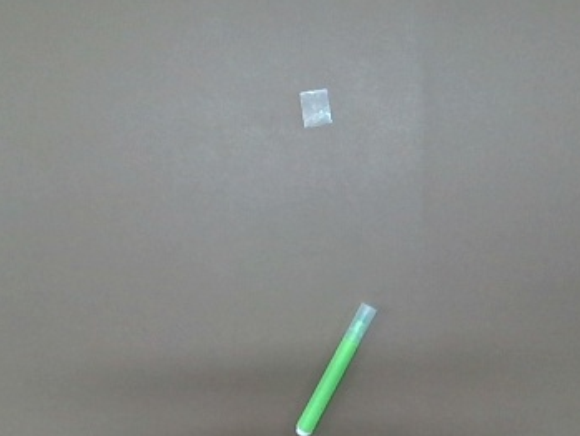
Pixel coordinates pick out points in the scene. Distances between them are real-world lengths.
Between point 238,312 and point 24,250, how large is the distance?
200 mm

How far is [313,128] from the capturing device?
0.567 meters

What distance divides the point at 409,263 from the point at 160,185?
0.750 feet

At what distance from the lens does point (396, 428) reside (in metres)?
0.564

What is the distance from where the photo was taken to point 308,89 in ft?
1.861

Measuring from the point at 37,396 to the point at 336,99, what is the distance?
0.380m

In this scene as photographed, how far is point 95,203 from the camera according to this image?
57.4 centimetres

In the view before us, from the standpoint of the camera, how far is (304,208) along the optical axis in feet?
1.862

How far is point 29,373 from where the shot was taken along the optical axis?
0.576m

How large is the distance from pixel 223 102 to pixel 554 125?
28.3 cm

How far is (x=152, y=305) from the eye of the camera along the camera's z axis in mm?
572

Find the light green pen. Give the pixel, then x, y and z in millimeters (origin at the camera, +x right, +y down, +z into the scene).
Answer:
(336, 370), at (41, 133, 553)

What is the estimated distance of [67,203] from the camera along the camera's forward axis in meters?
0.575

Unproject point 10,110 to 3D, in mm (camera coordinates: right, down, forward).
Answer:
(-245, -93, 577)

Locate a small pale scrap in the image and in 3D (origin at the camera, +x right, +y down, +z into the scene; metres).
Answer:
(316, 109), at (0.023, -0.091, 0.567)

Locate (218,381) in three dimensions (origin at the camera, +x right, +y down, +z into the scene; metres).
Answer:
(-0.065, 0.148, 0.569)
